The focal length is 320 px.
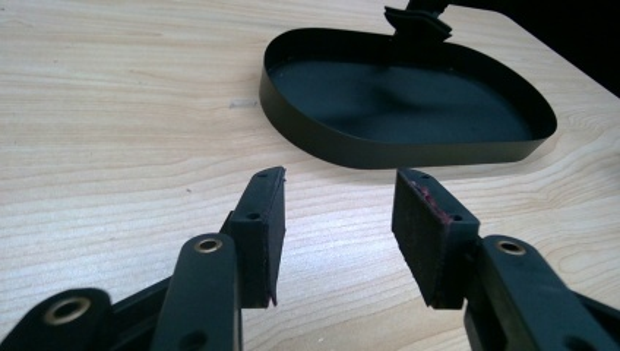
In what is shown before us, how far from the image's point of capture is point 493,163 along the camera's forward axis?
0.285 metres

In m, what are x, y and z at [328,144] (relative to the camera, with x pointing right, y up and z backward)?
(0.013, 0.022, -0.223)

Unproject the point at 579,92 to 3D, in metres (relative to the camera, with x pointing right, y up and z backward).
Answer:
(0.387, 0.119, -0.452)

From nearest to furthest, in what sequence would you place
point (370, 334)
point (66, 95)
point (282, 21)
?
1. point (370, 334)
2. point (66, 95)
3. point (282, 21)

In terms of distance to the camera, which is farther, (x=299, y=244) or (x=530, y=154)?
(x=530, y=154)

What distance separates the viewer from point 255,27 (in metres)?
0.337

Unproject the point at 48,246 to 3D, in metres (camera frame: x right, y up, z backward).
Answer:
(-0.126, -0.034, -0.152)

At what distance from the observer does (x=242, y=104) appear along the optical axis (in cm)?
25.3

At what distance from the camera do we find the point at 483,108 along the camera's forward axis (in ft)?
1.124

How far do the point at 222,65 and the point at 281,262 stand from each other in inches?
7.41

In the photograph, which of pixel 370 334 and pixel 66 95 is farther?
pixel 66 95

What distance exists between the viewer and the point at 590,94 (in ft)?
1.495

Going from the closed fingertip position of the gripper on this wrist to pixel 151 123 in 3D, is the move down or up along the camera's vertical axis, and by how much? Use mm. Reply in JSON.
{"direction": "up", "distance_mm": 43}

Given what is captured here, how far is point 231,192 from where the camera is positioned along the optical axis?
0.650 ft

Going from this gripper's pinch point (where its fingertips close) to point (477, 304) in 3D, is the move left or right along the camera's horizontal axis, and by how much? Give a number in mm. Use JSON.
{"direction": "right", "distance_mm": 27}

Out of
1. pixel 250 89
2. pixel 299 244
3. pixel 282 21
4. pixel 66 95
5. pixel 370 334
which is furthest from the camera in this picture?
pixel 282 21

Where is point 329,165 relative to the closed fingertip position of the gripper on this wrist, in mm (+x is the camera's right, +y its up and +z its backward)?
(5, 15, -120)

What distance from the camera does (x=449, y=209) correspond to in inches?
3.02

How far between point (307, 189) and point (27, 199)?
6.06 inches

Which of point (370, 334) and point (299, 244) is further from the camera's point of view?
point (299, 244)

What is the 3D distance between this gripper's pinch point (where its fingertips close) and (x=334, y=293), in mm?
82

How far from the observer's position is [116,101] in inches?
8.70

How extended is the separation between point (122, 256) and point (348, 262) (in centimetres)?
12.1

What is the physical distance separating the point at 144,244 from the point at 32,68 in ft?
0.543

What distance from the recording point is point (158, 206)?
0.588ft

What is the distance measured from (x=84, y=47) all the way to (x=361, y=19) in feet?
1.048

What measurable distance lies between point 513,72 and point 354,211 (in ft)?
0.915
